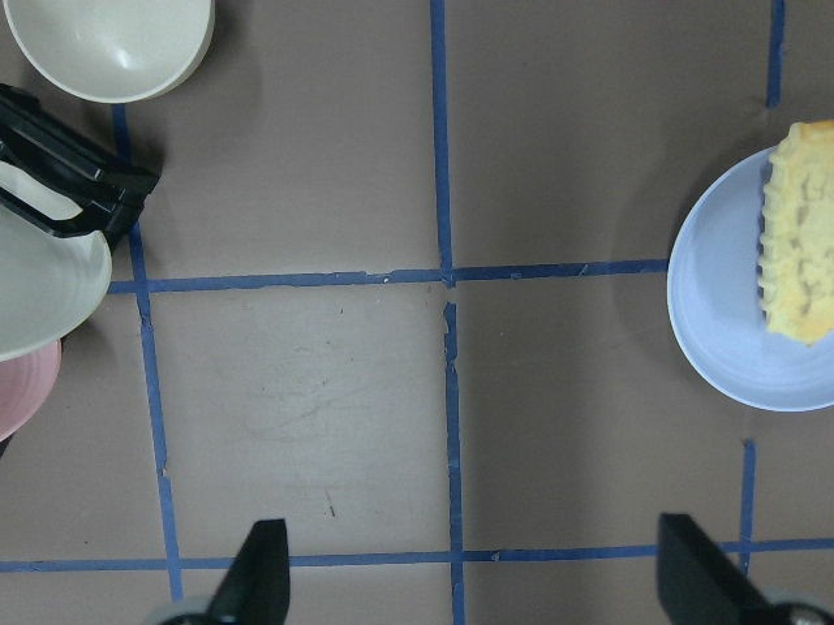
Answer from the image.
Is the bowl at (108,51) located on the left relative to the gripper in this image? yes
What's the horizontal offset of the bread from the tool tip in this view (cm)? 25 cm right
What is the projected distance from the fingertips to the bowl at (108,51) along the approach direction (cm)? 30 cm
What's the forward offset of the bread from the fingertips along the tool axis (cm)? 28 cm
